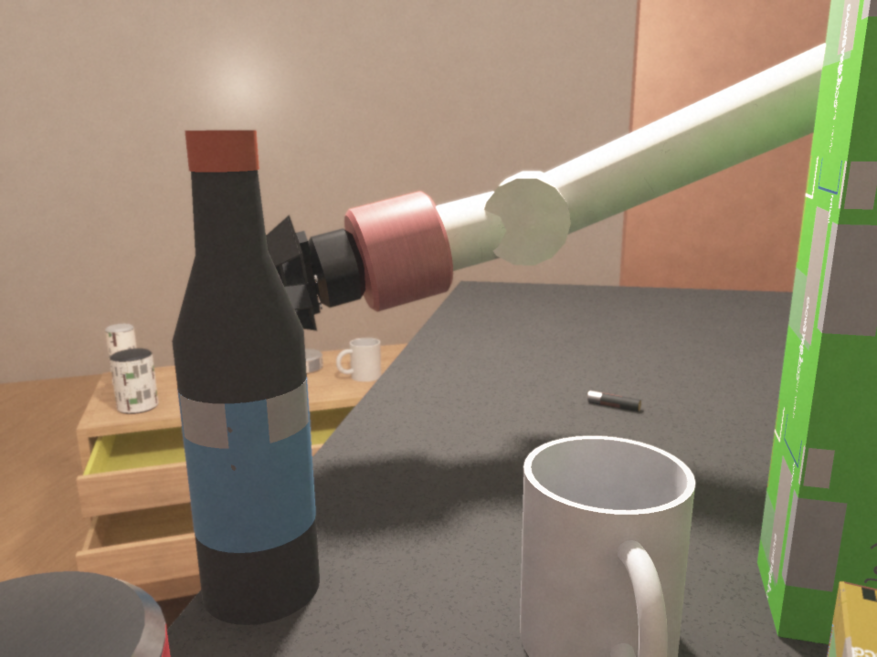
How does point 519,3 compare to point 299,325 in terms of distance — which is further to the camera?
point 519,3

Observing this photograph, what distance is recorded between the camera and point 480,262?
48.8cm

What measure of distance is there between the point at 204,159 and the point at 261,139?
2.77 metres

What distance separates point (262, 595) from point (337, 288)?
7.67 inches

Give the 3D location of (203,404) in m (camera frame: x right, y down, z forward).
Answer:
(-0.104, 0.034, 0.312)

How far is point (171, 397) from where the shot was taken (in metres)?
1.41

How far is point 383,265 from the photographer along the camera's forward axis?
17.42 inches

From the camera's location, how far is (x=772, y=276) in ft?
5.88

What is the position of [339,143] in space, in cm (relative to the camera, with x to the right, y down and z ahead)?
(-42.2, -78.7, 299.5)

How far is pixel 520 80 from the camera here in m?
3.15

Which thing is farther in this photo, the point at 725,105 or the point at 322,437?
the point at 322,437

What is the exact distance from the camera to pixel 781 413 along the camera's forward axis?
13.80 inches

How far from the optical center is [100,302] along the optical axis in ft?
9.46

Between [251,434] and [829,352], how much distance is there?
0.817ft

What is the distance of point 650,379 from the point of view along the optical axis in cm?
66.9

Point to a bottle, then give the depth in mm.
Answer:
(243, 398), 310 mm

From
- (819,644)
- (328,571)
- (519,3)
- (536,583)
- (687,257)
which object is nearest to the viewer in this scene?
(536,583)
